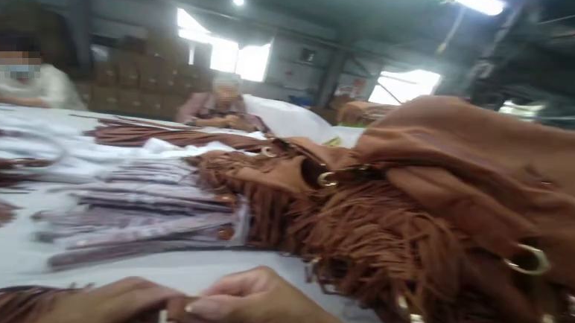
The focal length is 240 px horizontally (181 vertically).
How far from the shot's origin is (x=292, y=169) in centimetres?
49.1

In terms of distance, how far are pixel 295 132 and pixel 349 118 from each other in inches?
27.56

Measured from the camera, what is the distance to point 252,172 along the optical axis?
16.69 inches

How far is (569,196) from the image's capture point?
0.28 meters

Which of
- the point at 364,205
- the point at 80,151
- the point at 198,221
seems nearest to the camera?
the point at 364,205

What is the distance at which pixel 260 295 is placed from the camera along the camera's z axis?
0.604ft

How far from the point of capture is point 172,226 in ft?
1.21

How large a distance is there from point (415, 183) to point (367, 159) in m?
0.07

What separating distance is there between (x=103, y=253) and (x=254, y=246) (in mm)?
230

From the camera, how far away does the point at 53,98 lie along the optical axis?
48.83 inches

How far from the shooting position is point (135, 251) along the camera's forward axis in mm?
336

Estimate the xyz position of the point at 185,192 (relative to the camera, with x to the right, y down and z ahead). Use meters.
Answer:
(-0.195, 0.079, 0.429)

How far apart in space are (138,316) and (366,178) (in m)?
0.36

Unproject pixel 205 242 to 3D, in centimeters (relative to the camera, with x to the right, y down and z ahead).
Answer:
(-13.8, 18.2, 37.4)

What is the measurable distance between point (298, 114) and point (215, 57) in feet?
28.11

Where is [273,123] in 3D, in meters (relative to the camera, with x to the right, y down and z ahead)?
(-0.056, -0.197, 0.959)

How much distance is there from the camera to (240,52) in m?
8.34

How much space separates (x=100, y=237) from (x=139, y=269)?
0.09 m

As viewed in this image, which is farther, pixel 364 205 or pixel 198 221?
pixel 198 221

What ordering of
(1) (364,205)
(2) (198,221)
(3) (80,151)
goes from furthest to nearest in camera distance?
(3) (80,151) > (2) (198,221) > (1) (364,205)

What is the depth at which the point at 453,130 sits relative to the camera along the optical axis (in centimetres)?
37.6

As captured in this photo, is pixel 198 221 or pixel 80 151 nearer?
pixel 198 221
